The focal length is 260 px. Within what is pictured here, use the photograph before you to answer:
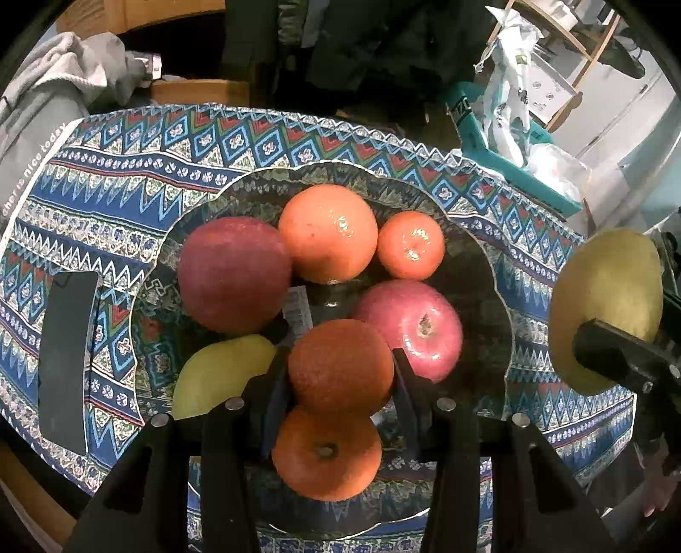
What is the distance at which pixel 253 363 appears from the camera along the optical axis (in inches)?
4.98

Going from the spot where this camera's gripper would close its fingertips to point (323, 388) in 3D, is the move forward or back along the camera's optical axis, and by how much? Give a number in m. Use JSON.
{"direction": "back", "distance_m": 0.040}

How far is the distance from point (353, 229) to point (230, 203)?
0.09m

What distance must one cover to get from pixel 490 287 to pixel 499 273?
0.210 feet

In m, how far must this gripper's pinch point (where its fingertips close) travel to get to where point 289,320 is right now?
0.06

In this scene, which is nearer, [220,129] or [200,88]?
[220,129]

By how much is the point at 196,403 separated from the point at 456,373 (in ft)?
0.54

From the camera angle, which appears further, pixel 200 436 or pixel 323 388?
pixel 323 388

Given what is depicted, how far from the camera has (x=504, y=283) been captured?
8.23 inches

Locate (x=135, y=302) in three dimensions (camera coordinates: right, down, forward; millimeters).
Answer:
(-121, 9, 121)

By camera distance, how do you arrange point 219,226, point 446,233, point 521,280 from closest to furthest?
1. point 219,226
2. point 446,233
3. point 521,280

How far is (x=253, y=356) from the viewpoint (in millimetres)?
130

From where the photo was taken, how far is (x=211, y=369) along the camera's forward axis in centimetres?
11.6

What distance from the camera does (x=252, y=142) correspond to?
21.1cm

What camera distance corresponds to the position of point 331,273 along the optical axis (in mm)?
165

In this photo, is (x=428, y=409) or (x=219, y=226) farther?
(x=219, y=226)

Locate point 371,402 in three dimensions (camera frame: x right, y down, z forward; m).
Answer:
(0.013, 0.044, 0.093)

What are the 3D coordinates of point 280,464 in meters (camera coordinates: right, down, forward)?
(-0.030, 0.092, 0.110)

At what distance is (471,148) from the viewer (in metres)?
0.36

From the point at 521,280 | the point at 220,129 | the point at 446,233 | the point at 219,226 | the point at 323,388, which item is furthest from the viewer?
the point at 521,280

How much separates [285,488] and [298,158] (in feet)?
0.88

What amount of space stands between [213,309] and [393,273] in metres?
0.11

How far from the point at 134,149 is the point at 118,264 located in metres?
0.13

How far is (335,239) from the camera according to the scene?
15.4cm

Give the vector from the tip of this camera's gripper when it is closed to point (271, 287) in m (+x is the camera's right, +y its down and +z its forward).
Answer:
(-0.035, -0.034, 0.005)

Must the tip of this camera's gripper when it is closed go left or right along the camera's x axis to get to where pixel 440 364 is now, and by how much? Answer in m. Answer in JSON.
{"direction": "right", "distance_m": 0.058}

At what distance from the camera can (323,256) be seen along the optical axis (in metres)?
0.16
